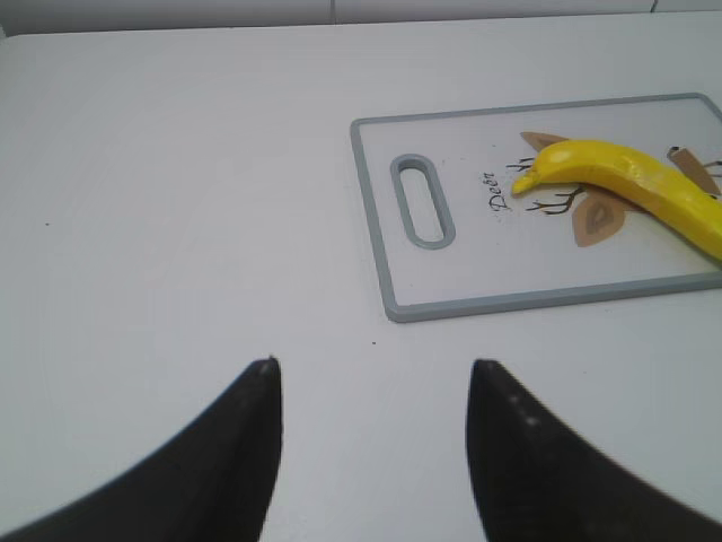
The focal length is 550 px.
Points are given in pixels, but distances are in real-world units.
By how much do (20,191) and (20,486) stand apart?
0.262m

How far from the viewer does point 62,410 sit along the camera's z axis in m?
0.356

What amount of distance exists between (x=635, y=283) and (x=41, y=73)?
612 mm

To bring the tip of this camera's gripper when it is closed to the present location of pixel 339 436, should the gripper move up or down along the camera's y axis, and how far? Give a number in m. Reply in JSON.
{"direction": "down", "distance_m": 0.081}

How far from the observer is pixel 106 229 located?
45.3cm

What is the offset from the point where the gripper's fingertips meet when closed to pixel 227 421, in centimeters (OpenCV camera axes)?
(-2.4, -0.5, -3.0)

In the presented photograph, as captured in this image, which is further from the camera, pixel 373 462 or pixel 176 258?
pixel 176 258

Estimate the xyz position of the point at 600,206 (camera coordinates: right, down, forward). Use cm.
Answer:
(19.8, -4.1, 46.6)

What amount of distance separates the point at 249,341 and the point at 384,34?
0.423 meters

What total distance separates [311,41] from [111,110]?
232mm

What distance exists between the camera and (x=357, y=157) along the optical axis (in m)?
0.505

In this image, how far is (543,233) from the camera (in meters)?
0.447

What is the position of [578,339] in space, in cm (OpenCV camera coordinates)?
(15.1, 6.0, 39.3)

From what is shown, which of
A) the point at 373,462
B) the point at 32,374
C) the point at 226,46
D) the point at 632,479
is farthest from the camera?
the point at 226,46

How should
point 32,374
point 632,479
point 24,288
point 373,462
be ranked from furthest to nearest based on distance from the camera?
1. point 24,288
2. point 32,374
3. point 373,462
4. point 632,479

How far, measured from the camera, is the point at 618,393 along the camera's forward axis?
14.47 inches

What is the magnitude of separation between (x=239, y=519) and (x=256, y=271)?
34.5 cm

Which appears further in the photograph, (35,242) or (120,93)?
(120,93)

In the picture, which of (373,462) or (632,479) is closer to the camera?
(632,479)

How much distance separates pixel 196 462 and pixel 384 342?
31.5cm

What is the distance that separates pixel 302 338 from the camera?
0.391 m

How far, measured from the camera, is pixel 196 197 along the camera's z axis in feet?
1.567

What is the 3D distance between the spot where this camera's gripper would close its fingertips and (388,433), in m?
0.242

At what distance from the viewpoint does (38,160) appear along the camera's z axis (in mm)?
505

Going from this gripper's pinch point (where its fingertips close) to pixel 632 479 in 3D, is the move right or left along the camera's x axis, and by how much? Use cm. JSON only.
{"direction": "right", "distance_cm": 3.4}

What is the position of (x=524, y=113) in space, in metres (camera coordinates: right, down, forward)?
(0.157, -0.139, 0.548)

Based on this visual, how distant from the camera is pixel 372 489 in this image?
0.327 metres
